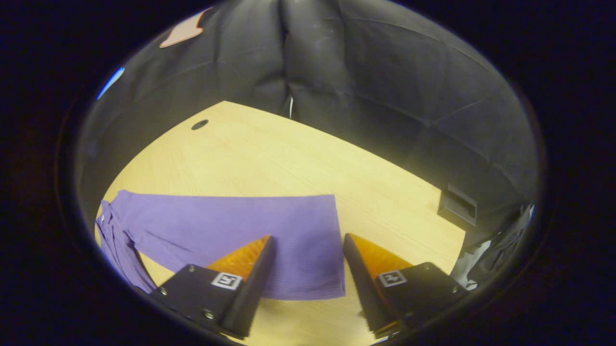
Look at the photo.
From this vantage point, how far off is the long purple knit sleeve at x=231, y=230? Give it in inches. 5.3 inches.
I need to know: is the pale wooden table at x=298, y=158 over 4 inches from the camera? Yes.
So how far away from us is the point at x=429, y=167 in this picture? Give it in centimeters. 37.7 centimeters.
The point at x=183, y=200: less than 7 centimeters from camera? No.
